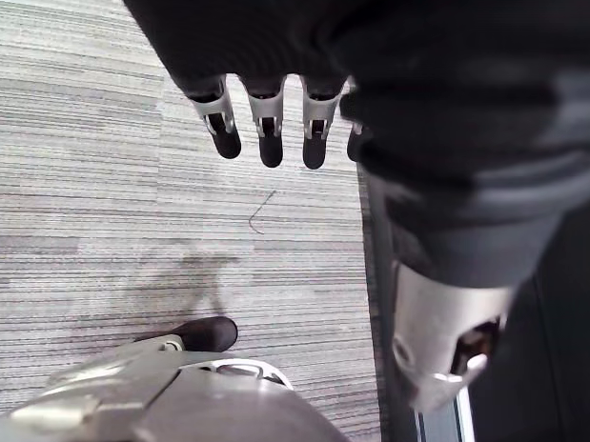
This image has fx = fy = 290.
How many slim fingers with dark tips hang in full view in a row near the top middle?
There are three.
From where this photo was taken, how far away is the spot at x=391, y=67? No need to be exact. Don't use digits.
fifty-six millimetres
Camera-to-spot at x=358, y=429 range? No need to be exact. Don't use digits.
five hundred forty-four millimetres
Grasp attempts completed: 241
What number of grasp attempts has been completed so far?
241 grasp attempts
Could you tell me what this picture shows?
A robot hand with black and silver fingers is seen from above a striped grey floor, with a dark shoe-like shape and a pale metallic part near the bottom and a dark surface on the right.
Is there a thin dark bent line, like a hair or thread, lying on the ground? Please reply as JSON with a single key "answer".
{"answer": "yes"}
